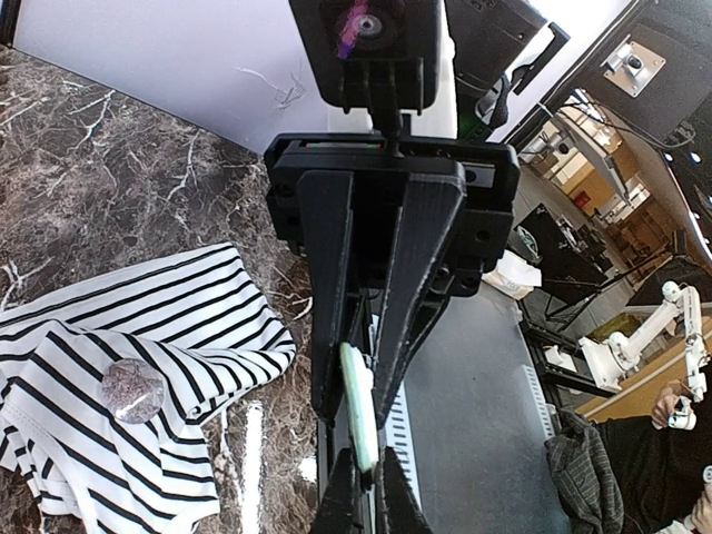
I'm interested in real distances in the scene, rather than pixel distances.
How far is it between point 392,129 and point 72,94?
0.585 metres

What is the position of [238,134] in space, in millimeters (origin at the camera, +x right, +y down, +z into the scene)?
(-205, -241, 655)

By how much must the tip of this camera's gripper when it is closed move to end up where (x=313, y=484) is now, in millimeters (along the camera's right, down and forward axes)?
(-38, 155, 231)

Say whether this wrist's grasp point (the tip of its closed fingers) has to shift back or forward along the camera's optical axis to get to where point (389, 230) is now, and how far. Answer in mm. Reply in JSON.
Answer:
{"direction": "forward", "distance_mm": 45}

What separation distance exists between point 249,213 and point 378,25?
1.530ft

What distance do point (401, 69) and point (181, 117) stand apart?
0.652m

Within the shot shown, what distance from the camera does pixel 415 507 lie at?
0.065 metres

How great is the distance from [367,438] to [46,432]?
20.8 cm

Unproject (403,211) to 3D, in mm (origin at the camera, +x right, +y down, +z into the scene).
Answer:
(16, -17, 117)

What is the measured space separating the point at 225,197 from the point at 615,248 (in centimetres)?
499.1

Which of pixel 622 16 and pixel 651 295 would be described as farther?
pixel 651 295

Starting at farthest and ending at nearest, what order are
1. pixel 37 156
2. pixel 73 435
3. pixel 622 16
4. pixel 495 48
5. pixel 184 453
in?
pixel 622 16 → pixel 37 156 → pixel 184 453 → pixel 73 435 → pixel 495 48

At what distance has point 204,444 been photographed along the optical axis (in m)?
0.279

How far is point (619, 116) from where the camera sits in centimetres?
58.9

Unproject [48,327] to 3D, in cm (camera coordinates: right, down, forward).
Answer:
(-19.0, 3.9, 18.6)

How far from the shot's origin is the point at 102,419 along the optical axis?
0.635ft

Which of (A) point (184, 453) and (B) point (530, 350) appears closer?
(A) point (184, 453)

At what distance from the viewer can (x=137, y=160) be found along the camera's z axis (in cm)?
45.1

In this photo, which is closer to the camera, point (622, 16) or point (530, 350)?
point (622, 16)

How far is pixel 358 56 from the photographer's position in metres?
0.092

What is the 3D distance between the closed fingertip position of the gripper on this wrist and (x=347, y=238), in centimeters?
6.9

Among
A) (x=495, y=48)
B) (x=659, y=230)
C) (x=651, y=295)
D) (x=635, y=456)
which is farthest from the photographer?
(x=659, y=230)

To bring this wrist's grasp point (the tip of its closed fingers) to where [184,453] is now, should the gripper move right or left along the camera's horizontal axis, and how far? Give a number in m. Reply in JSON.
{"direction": "left", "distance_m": 0.135}

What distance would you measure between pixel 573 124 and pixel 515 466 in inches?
26.90

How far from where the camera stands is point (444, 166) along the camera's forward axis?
12.7 cm

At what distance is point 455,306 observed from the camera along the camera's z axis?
0.677m

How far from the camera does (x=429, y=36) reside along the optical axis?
82mm
